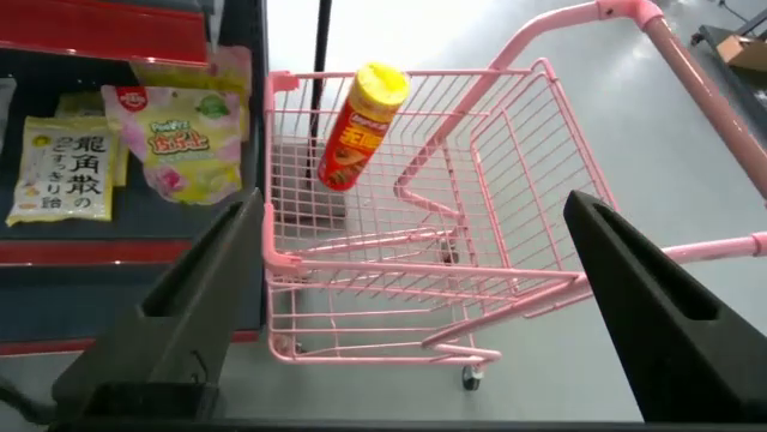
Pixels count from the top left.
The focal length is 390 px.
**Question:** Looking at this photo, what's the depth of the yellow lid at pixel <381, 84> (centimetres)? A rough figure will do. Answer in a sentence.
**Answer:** Looking through the camera, the yellow lid at pixel <381, 84> is about 48 centimeters away.

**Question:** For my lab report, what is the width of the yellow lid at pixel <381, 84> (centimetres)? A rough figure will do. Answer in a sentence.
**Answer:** The physical width of the yellow lid at pixel <381, 84> comes out to 7 centimeters.

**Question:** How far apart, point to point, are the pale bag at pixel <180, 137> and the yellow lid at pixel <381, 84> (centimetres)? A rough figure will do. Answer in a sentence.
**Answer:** Measured point to point, the pale bag at pixel <180, 137> and the yellow lid at pixel <381, 84> are 30 centimeters apart.

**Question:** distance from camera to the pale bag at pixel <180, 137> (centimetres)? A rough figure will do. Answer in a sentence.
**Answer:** Looking through the camera, the pale bag at pixel <180, 137> is about 56 centimeters away.

